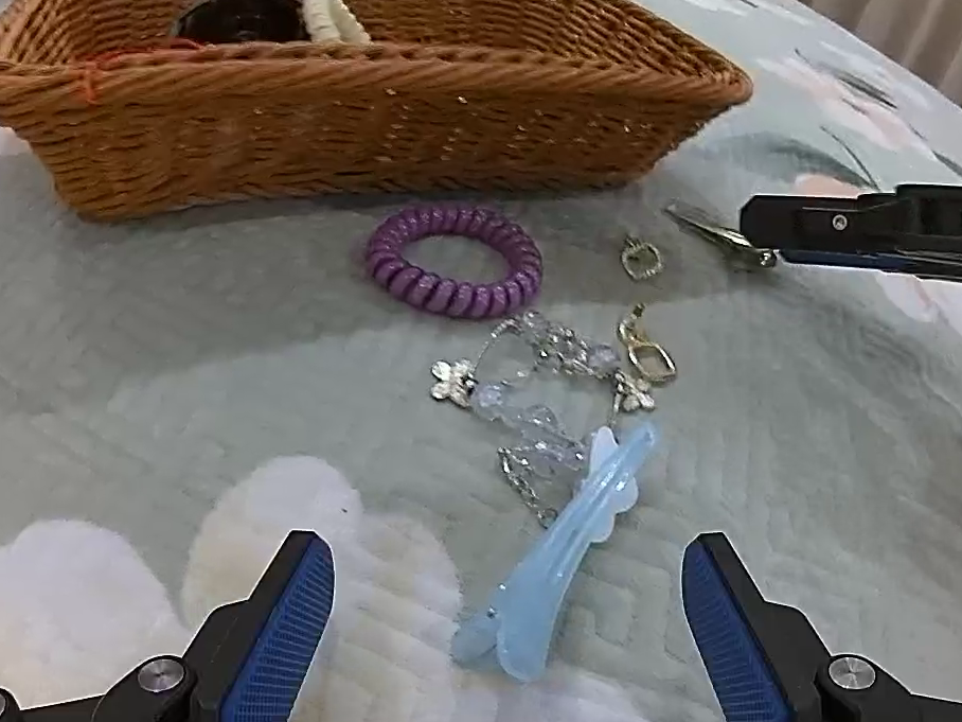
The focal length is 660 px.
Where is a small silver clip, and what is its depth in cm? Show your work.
Location: (688, 217)
Edge pixels: (666, 206), (772, 267)
Span in the image = sqrt((772 - 666)**2 + (267 - 206)**2) = 122 px
Actual span ~ 5.3 cm
Depth = focal length * actual span / span in the image = 660 * 5.3 / 122 = 28.7 cm
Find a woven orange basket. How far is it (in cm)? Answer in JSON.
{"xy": [500, 73], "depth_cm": 17.8}
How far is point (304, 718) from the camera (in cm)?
10.7
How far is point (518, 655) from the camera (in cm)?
11.7
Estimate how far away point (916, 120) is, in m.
0.65
